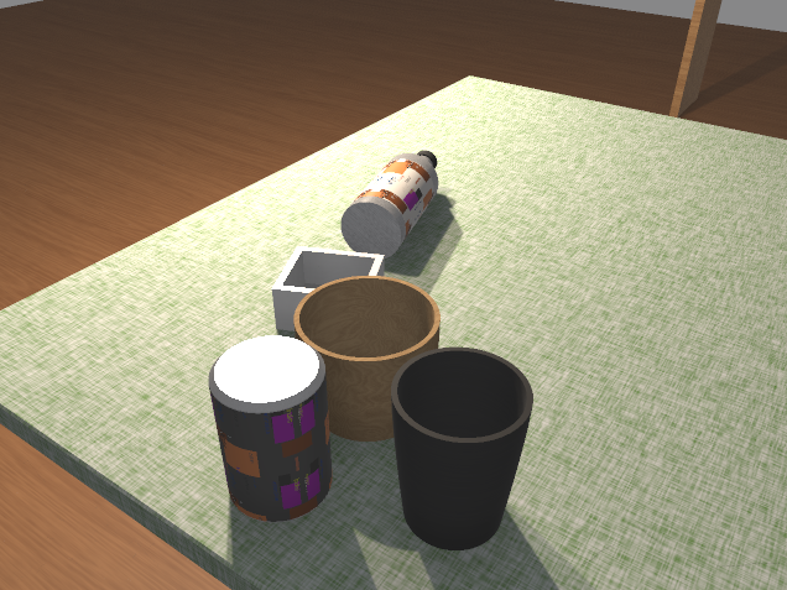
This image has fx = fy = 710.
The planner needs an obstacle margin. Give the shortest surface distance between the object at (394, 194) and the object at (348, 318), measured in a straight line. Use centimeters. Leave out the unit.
16.2
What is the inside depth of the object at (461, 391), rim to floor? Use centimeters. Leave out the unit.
10.5
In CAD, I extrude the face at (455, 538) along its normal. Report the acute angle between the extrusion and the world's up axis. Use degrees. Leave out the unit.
84
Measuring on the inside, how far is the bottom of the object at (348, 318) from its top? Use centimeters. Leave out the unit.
8.4
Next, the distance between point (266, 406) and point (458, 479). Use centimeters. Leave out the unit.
12.2
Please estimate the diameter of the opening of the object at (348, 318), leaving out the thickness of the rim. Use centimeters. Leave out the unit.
10.3
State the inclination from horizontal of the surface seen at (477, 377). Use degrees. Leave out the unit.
87
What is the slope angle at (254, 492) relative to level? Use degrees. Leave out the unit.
90
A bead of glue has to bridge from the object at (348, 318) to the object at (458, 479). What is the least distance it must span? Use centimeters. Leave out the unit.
2.8
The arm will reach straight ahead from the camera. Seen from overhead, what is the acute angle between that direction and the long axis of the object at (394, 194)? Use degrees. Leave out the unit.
19
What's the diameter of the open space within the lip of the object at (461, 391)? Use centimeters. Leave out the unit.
7.9
